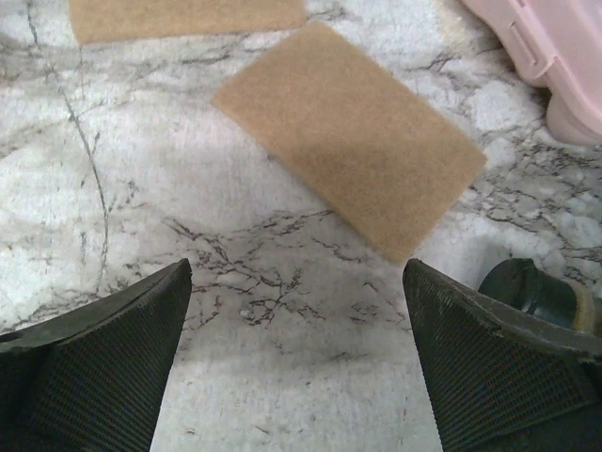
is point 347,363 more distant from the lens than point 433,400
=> Yes.
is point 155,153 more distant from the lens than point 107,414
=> Yes.
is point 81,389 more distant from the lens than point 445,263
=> No.
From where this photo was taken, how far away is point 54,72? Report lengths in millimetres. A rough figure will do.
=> About 219 mm.
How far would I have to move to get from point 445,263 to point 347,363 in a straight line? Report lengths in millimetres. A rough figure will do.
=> Around 79 mm, point to point.
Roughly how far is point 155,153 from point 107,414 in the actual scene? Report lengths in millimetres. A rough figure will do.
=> Close to 154 mm.
